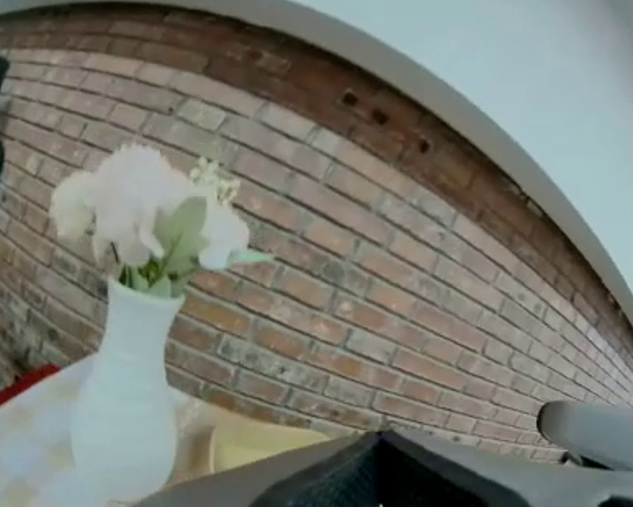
* **which farther the container near (251, 442) vs the point at (426, 185):** point at (426, 185)
* **depth to the point at (399, 277) (centimeters):** 53
* **distance between the point at (447, 125) and the container near (251, 442) (centimeters):** 78
* **the point at (573, 126) depth estimate (centimeters):** 42
* **the point at (532, 301) distance to camera (centimeters):** 54
